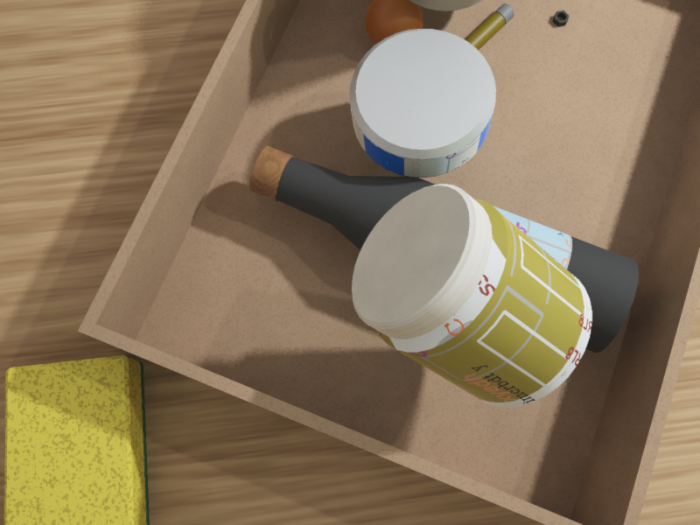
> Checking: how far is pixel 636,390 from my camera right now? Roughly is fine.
About 38 centimeters from the camera.
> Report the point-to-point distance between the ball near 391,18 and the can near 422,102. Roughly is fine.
Approximately 9 centimeters.
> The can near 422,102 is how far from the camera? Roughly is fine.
The depth is 39 centimeters.
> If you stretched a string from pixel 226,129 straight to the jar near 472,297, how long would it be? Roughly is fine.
It comes to 23 centimeters.
